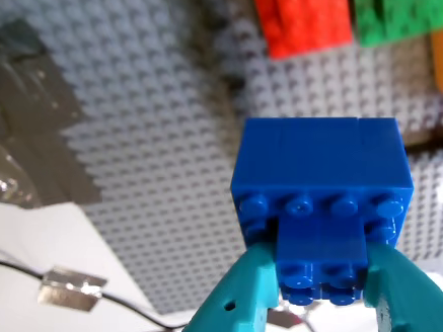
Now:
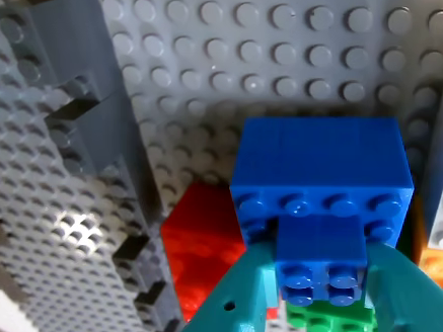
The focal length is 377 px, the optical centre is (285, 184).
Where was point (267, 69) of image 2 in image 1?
out of view
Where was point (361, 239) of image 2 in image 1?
on the gripper
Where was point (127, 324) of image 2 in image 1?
[199, 185]
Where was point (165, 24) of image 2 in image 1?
out of view
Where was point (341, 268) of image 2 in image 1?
on the gripper
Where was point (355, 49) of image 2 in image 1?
out of view
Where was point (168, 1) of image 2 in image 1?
out of view
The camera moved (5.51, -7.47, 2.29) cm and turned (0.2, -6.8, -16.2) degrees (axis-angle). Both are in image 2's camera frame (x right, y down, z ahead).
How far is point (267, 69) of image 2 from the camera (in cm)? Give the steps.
Match in image 1: out of view, so can't triangulate
Depth ≈ 8.3 cm
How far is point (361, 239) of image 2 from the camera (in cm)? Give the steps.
Match in image 1: it moves with the camera, so can't triangulate
Depth ≈ 6.9 cm
